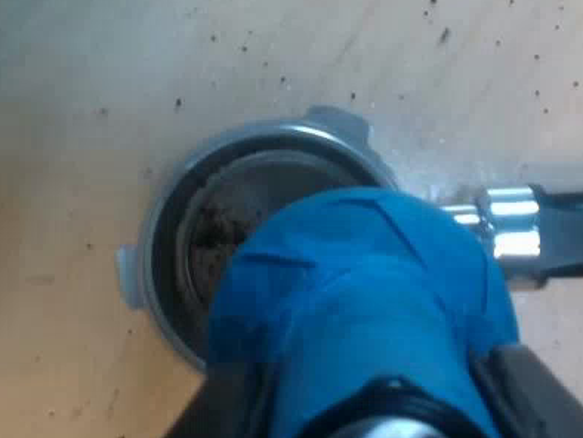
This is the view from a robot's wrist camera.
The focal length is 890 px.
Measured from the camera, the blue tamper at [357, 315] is 4 in away.
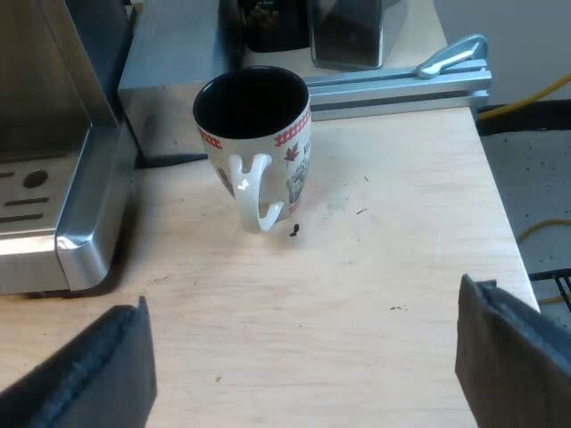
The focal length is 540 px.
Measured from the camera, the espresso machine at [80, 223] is 15 in away.
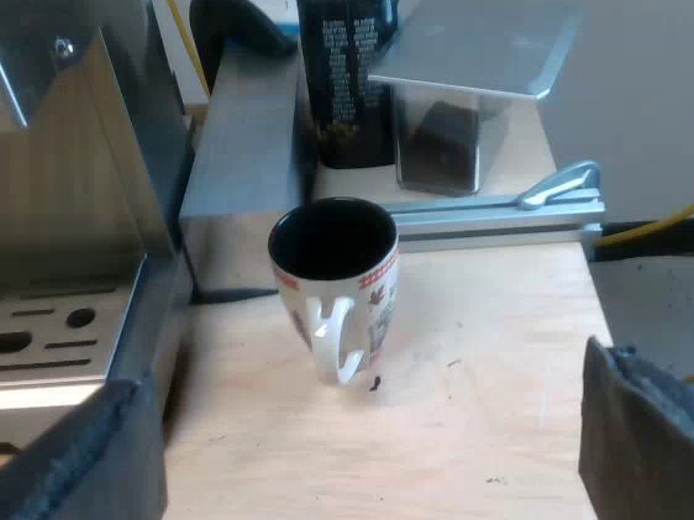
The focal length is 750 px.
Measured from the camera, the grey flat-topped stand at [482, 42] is 24 in away.
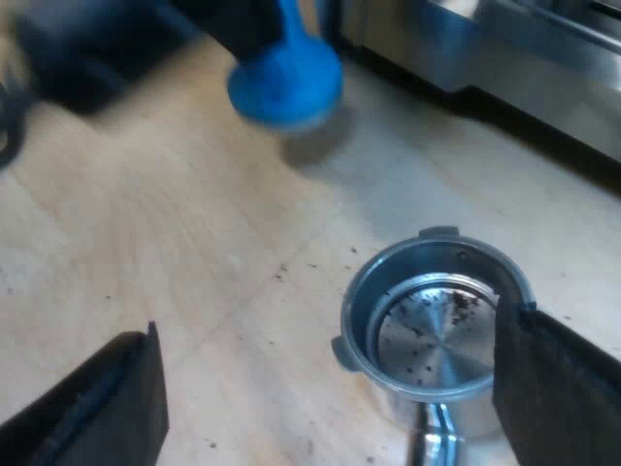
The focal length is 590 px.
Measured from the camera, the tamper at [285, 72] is 9 in away.
